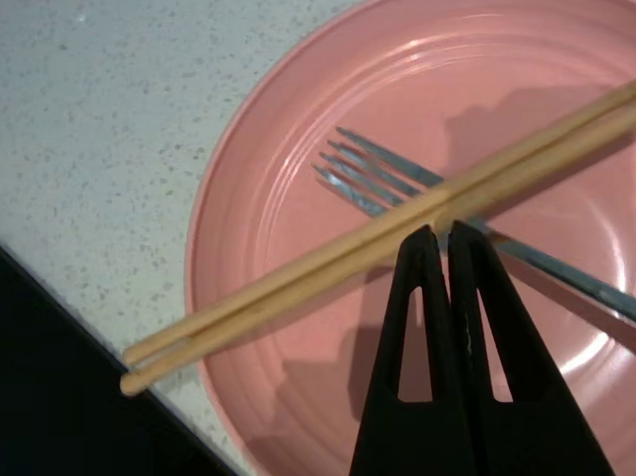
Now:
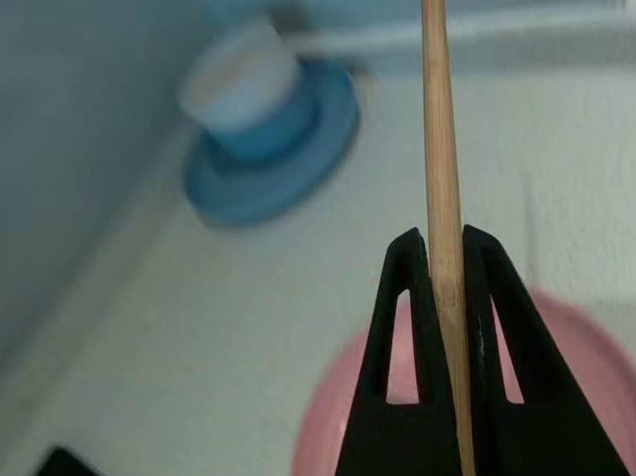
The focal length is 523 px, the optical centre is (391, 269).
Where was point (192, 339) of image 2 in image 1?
[86, 38]
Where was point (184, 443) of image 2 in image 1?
[65, 183]
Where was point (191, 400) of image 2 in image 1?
[79, 126]
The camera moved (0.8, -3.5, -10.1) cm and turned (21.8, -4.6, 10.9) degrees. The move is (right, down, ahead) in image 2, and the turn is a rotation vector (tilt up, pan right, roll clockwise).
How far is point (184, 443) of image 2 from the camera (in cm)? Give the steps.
Match in image 1: (65, 183)
Lens distortion: small
Without the rotation = (65, 183) rotated by (-21.8, 4.6, -10.9) degrees = (120, 442)
Parallax in x = 120 - 184 = -64 px
Pixels from centre = 120 - 391 = -271 px
Depth = (focal length × move right - pixels from centre × move ahead) / parallax = (523 × 0.8 - (-271) × (-10.1)) / (-64) = (418.4 - 2737.1) / (-64) = -2318.7 / (-64) = 36.2 cm
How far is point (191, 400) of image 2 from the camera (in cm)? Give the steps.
Match in image 1: (79, 126)
Lens distortion: small
Without the rotation = (79, 126) rotated by (-21.8, 4.6, -10.9) degrees = (134, 384)
Parallax in x = 134 - 191 = -57 px
Pixels from centre = 134 - 391 = -257 px
Depth = (focal length × move right - pixels from centre × move ahead) / parallax = (523 × 0.8 - (-257) × (-10.1)) / (-57) = (418.4 - 2595.7) / (-57) = -2177.3 / (-57) = 38.2 cm
